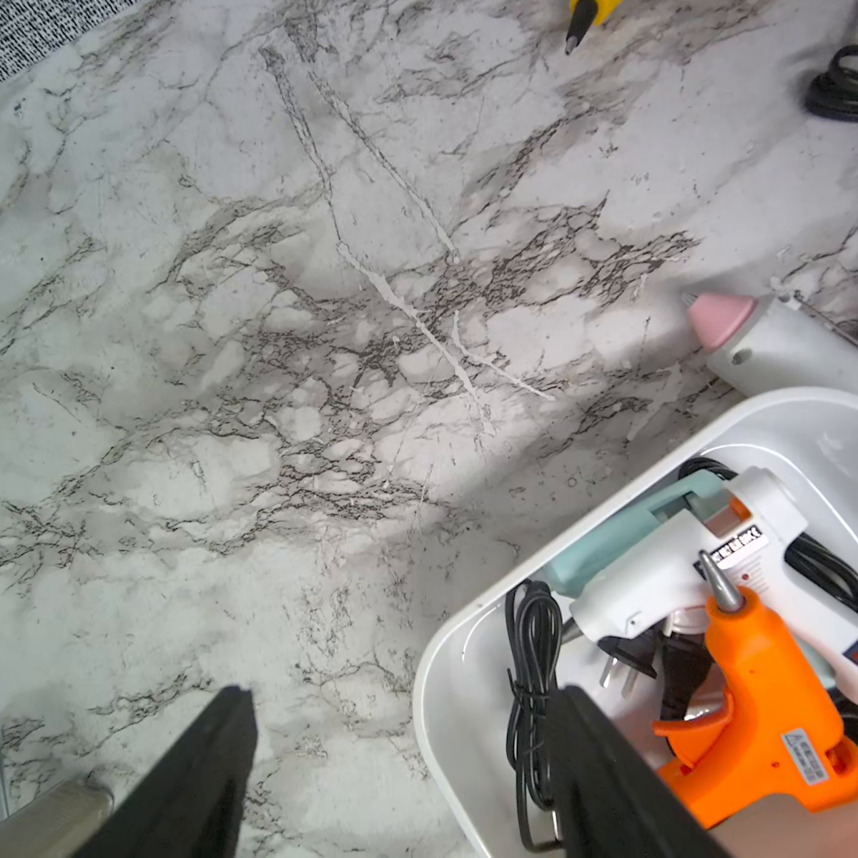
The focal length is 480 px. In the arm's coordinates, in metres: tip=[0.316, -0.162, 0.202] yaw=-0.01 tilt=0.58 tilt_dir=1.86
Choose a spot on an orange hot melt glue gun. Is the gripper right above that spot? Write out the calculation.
Orange hot melt glue gun: at (769, 746)
Going straight down, the gripper lands at: (454, 558)
Gap right in the picture ≈ 0.131 m
Gap up in the picture ≈ -0.060 m
Picture right, in the arm's axes = (cos(yaw), sin(yaw)) = (cos(-0.01), sin(-0.01)) = (1.000, -0.010)
Picture up, in the arm's axes = (-sin(yaw), cos(yaw)) = (0.010, 1.000)
Move = gap right × picture right + gap up × picture up = 0.131 × (1.000, -0.010) + (-0.060) × (0.010, 1.000) = (0.130, -0.061) m
Goal = tip + move = (0.316, -0.162) + (0.130, -0.061) = (0.446, -0.223) m
Length of the move = √(0.130² + (-0.061)²) = 0.144 m
Lined up (within 0.02 m)? 0.144 ≥ 0.02, so no
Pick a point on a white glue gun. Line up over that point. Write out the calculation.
White glue gun: at (655, 585)
Going straight down, the gripper lands at: (454, 558)
Gap right in the picture ≈ 0.090 m
Gap up in the picture ≈ 0.000 m
Picture right, in the arm's axes = (cos(yaw), sin(yaw)) = (cos(-0.01), sin(-0.01)) = (1.000, -0.010)
Picture up, in the arm's axes = (-sin(yaw), cos(yaw)) = (0.010, 1.000)
Move = gap right × picture right + gap up × picture up = 0.090 × (1.000, -0.010) + 0.000 × (0.010, 1.000) = (0.090, -0.001) m
Goal = tip + move = (0.316, -0.162) + (0.090, -0.001) = (0.406, -0.163) m
Length of the move = √(0.090² + (-0.001)²) = 0.090 m
Lined up already (within 0.02 m)? 0.090 ≥ 0.02, so no
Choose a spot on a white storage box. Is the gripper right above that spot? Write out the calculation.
White storage box: at (826, 460)
Going straight down, the gripper lands at: (454, 558)
Gap right in the picture ≈ 0.176 m
Gap up in the picture ≈ 0.051 m
Picture right, in the arm's axes = (cos(yaw), sin(yaw)) = (cos(-0.01), sin(-0.01)) = (1.000, -0.010)
Picture up, in the arm's axes = (-sin(yaw), cos(yaw)) = (0.010, 1.000)
Move = gap right × picture right + gap up × picture up = 0.176 × (1.000, -0.010) + 0.051 × (0.010, 1.000) = (0.177, 0.049) m
Goal = tip + move = (0.316, -0.162) + (0.177, 0.049) = (0.493, -0.113) m
Length of the move = √(0.177² + 0.049²) = 0.184 m
Lined up (within 0.02 m)? 0.184 ≥ 0.02, so no
